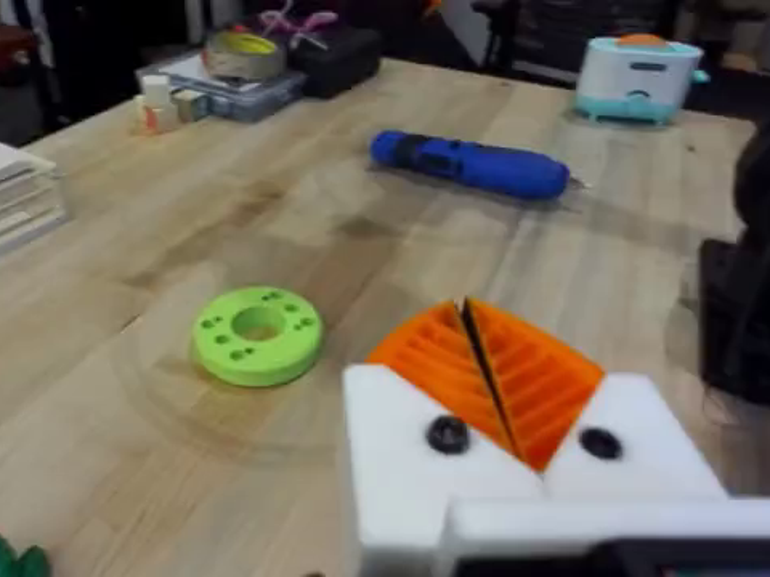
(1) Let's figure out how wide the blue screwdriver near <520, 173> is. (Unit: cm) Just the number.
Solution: 4.2
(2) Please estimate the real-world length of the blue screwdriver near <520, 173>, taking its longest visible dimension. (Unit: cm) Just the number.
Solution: 20.4
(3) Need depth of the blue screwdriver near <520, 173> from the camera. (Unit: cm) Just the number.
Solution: 57.4
